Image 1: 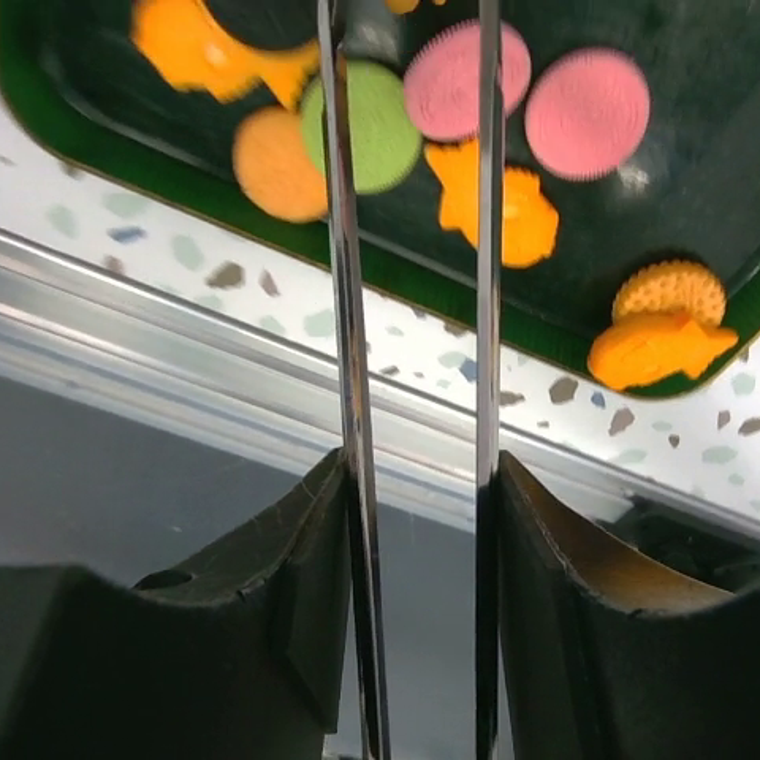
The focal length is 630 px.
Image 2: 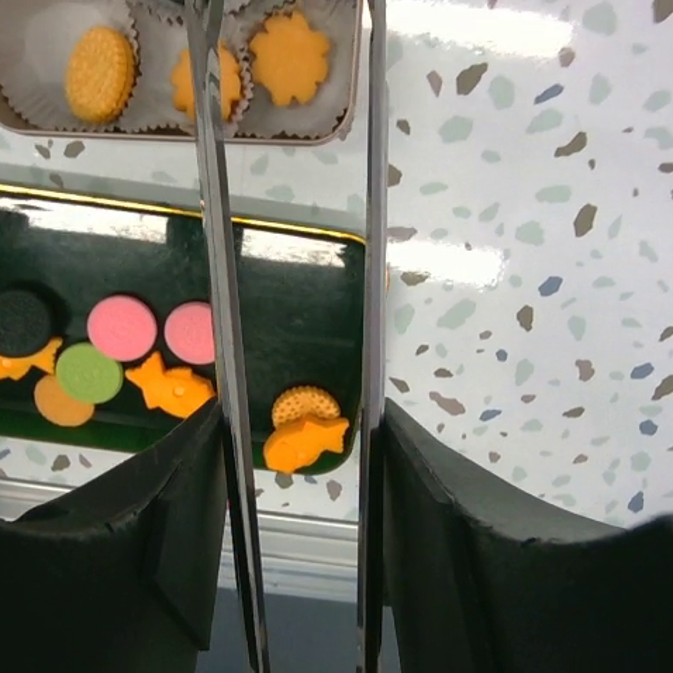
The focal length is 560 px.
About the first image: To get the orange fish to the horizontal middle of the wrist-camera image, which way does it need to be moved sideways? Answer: Left
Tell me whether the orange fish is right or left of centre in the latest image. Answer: Left
